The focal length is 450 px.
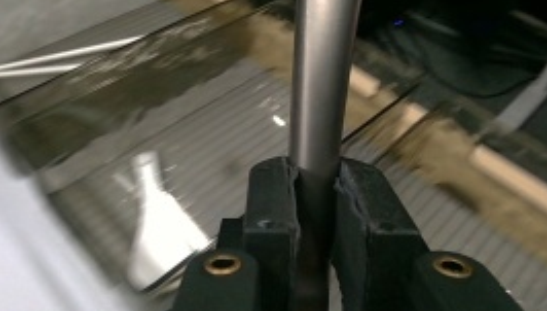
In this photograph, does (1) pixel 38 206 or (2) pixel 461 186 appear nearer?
(1) pixel 38 206

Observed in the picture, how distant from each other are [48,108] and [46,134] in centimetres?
2.6

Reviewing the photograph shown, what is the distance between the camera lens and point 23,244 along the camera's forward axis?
310 millimetres

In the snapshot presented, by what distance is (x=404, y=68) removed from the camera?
36.1 cm

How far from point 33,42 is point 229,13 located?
20.6cm

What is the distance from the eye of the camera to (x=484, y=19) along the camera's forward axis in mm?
1431

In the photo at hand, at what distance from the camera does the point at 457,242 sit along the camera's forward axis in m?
0.34

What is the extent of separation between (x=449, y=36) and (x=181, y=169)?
5.427 ft

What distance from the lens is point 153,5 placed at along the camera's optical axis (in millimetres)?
512

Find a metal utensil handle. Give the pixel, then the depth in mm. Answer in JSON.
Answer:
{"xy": [325, 46], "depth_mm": 85}

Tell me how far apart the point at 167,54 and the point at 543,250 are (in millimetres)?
334

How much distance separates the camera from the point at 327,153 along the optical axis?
0.303 feet

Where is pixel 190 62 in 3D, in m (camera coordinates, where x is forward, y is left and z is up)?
(0.407, 0.076, 0.084)

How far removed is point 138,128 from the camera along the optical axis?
38.6 cm

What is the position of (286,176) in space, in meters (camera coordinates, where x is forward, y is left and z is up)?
(0.093, -0.003, -0.004)

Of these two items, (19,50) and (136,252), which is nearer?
(136,252)

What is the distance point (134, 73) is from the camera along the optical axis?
362 millimetres

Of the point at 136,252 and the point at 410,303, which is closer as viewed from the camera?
the point at 410,303
